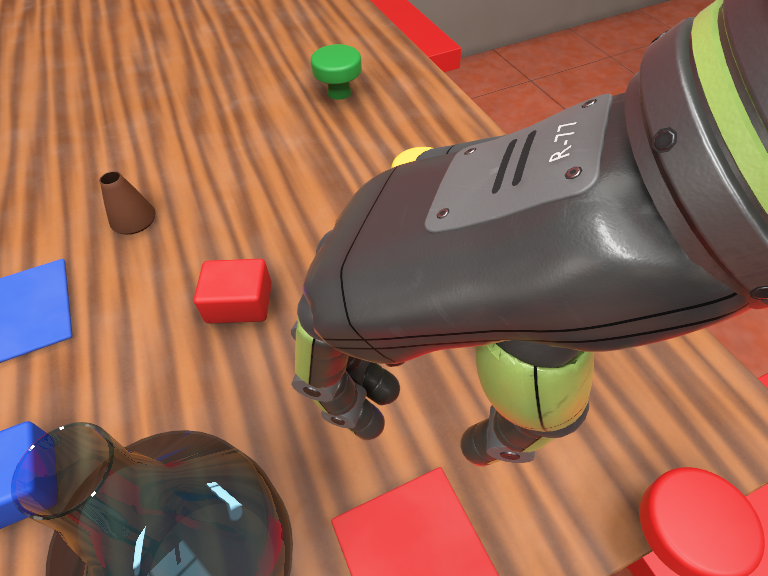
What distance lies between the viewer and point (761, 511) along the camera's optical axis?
1.850 feet

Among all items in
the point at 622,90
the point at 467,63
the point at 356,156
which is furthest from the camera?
the point at 467,63

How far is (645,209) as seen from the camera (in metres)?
0.092

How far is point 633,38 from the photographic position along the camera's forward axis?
7.173 feet

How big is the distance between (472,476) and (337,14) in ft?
2.146

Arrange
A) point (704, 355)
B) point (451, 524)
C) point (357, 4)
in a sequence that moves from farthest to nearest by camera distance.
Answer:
1. point (357, 4)
2. point (704, 355)
3. point (451, 524)

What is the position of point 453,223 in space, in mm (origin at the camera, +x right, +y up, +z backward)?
(15, 14, -116)

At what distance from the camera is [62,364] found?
1.284 ft

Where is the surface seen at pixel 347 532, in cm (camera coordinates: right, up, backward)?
(-2.2, -14.5, -30.9)

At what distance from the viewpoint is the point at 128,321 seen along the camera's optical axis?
41.4 centimetres

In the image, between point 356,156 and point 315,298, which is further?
point 356,156

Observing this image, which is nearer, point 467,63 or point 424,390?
point 424,390

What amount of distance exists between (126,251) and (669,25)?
255.3cm

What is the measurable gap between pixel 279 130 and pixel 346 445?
363mm

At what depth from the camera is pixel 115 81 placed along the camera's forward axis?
0.639 meters

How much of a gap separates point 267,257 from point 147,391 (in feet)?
0.474

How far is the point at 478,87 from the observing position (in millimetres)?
1994

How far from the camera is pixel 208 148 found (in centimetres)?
55.0

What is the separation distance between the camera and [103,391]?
37.6 centimetres

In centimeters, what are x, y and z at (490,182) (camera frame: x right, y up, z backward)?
(2.4, 2.4, -11.7)

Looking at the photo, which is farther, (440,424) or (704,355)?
(704,355)

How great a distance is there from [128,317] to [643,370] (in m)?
0.394

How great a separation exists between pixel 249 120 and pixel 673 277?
1.832 feet
